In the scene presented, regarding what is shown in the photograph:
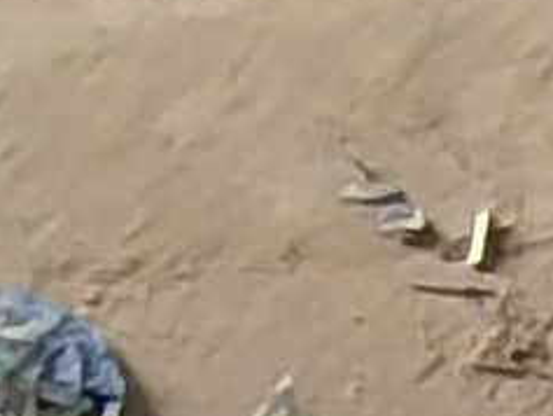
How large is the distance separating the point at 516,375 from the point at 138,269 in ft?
0.932

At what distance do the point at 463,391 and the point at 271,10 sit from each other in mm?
544

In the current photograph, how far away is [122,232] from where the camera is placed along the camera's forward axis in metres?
1.245

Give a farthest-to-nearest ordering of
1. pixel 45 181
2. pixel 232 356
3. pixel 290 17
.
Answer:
pixel 290 17
pixel 45 181
pixel 232 356

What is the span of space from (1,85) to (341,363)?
46.7 centimetres

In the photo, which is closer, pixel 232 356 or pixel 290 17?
pixel 232 356

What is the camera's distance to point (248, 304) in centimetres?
116.4

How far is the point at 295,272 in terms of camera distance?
1.186 m

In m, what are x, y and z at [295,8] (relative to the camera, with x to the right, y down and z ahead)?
(0.017, -0.177, 1.529)

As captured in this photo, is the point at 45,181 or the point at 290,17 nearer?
the point at 45,181

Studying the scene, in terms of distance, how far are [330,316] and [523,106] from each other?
285 mm

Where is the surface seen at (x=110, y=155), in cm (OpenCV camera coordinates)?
(-13.0, -4.1, 136.1)

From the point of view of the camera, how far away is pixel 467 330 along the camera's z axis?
3.678 feet

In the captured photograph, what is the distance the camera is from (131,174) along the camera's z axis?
133.0 cm

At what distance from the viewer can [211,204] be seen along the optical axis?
126.0 centimetres

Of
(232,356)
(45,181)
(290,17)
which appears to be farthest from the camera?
(290,17)

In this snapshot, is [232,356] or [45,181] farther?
[45,181]

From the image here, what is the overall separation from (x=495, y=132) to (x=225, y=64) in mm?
257

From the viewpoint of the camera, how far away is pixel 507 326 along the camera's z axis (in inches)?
43.92

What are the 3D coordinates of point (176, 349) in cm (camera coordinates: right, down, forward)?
(-6.5, 9.2, 112.4)

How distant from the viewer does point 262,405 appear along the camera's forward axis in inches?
39.84

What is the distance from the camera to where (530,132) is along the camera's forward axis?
130.1cm

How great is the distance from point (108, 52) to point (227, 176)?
0.240 meters
